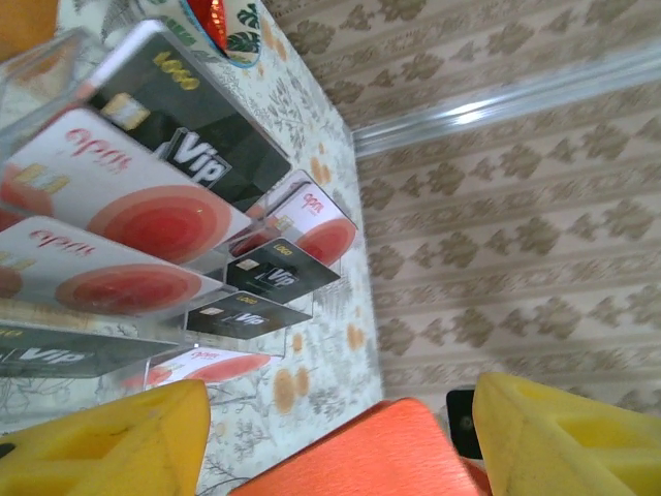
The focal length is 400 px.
How far back from the credit cards at <191, 124> is the spot at pixel <559, 113> along the optical axis? Answer in centimeters. Round it. Write numbers in words. Fifty-eight centimetres.
Is the spot at pixel <389, 125> in front of the spot at pixel <329, 52>, as seen from the camera? Nope.
What's the straight distance from the credit cards at <191, 124> over to the spot at pixel <313, 477>? Answer in centimeters. Round it. Write numbers in words. Thirteen centimetres.
